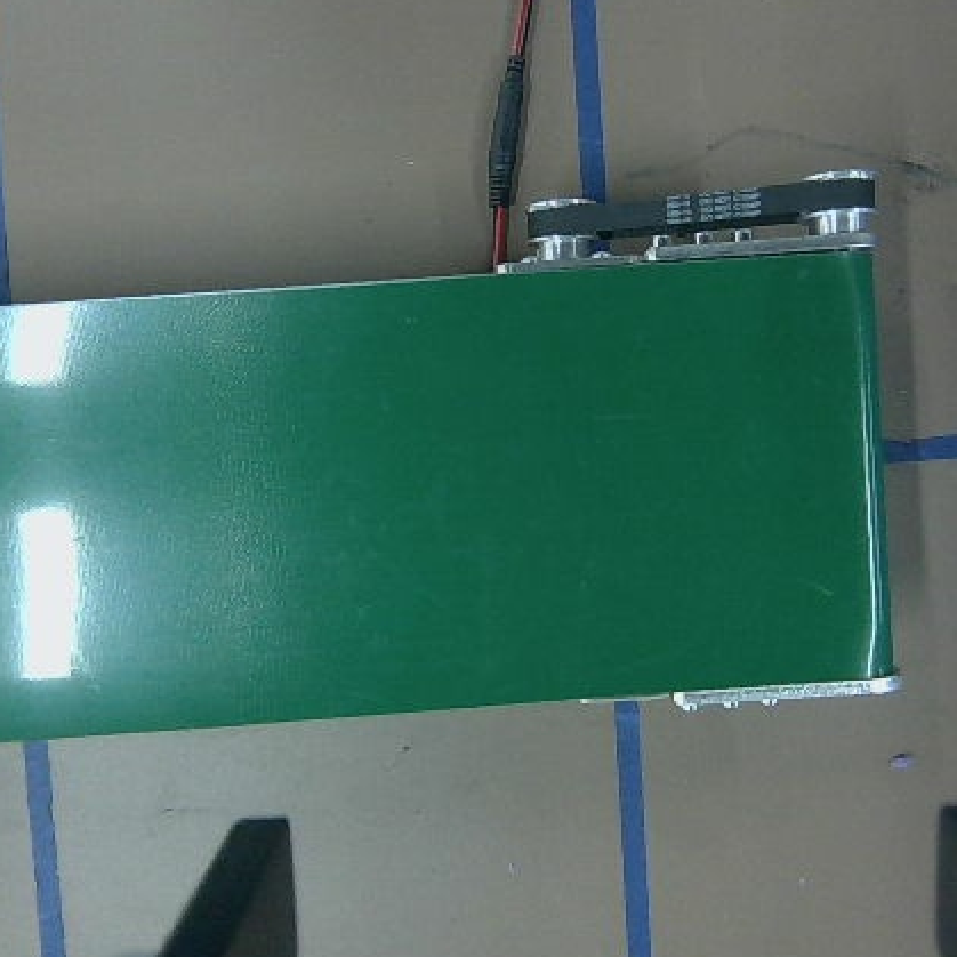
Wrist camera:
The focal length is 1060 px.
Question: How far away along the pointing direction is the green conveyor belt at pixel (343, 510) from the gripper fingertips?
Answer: ~212 millimetres

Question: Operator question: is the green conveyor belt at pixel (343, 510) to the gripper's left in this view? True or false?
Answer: True

